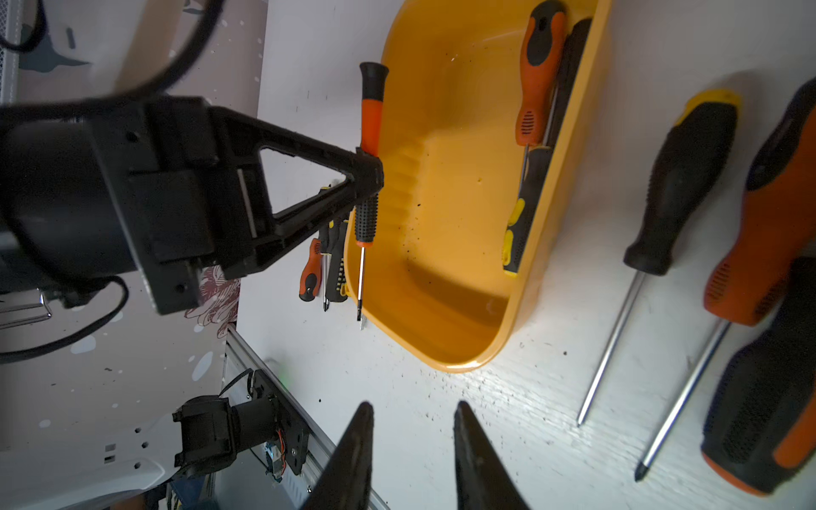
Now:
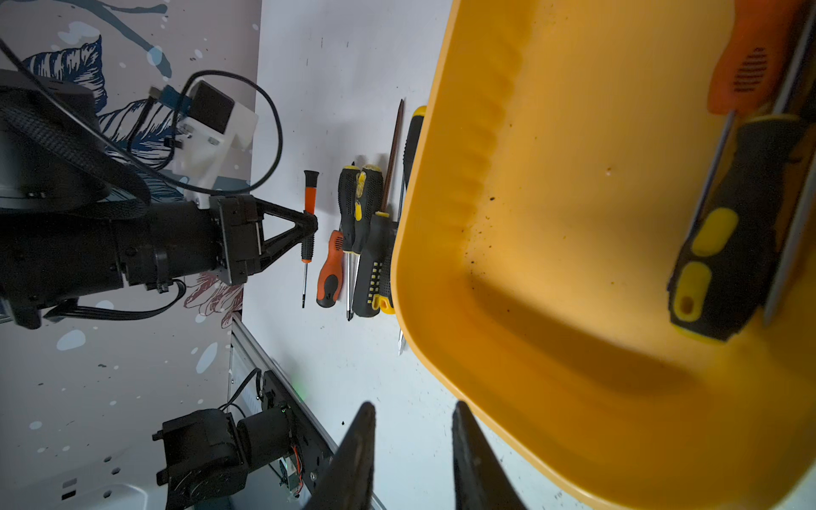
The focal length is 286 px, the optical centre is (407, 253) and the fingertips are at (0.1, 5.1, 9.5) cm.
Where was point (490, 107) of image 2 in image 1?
[415, 144]
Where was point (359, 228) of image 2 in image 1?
[331, 234]
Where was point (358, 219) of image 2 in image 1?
[331, 227]
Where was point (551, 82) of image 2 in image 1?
[450, 127]
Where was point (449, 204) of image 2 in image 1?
[390, 209]
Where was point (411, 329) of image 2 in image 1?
[367, 302]
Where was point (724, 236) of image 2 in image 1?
[519, 213]
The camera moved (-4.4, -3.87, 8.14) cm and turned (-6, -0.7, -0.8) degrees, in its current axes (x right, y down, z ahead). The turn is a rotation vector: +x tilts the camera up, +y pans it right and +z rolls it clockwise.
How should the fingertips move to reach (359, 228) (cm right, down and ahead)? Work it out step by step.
Match in image 1: (331, 234)
Lens distortion: small
Corrected for the turn = (331, 234) rotated by (6, 0.7, 0.8) degrees = (334, 203)
Disparity in x = 334 - 359 = -25 px
Pixels from centre = 334 - 407 = -73 px
Depth = (focal length · move right - pixels from centre · move ahead) / disparity = (286 · (-4.4) - (-73) · 8.14) / (-25) = (-1258.4 - (-594.22)) / (-25) = -664.18 / (-25) = 26.6 cm
Right of the camera ≈ -4.5 cm
Down from the camera ≈ -2.1 cm
Offset = (right, down, depth) - fingertips = (-4.5, -2.1, 26.6) - (0.1, 5.1, 9.5) = (-4.6, -7.2, 17.1) cm
Between the fingers? no
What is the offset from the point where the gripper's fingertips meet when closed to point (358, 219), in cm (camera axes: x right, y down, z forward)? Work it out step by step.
Match in image 1: (331, 227)
Lens distortion: small
Corrected for the turn = (331, 227) rotated by (6, 0.7, 0.8) degrees = (334, 195)
Disparity in x = 334 - 358 = -24 px
Pixels from centre = 334 - 407 = -73 px
Depth = (focal length · move right - pixels from centre · move ahead) / disparity = (286 · (-4.4) - (-73) · 8.14) / (-24) = (-1258.4 - (-594.22)) / (-24) = -664.18 / (-24) = 27.7 cm
Right of the camera ≈ -4.7 cm
Down from the camera ≈ -3.0 cm
Offset = (right, down, depth) - fingertips = (-4.7, -3.0, 27.7) - (0.1, 5.1, 9.5) = (-4.8, -8.1, 18.2) cm
Between the fingers? no
